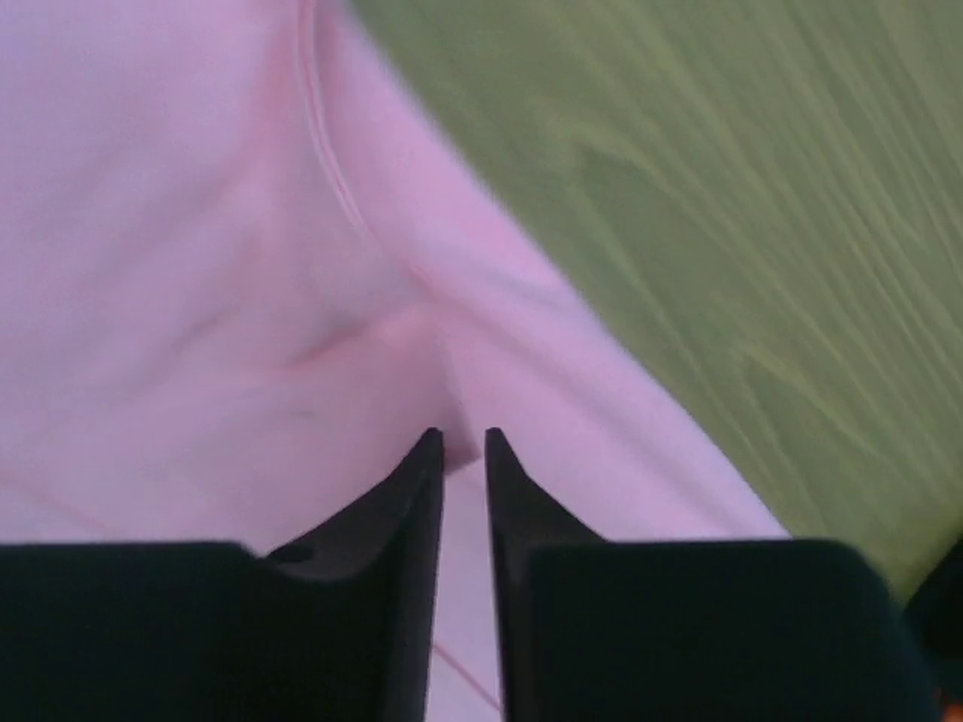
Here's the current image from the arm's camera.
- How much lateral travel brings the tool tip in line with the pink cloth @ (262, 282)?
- 0.060 meters to the left, roughly.
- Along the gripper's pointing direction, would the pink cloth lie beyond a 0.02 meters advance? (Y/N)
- Y.
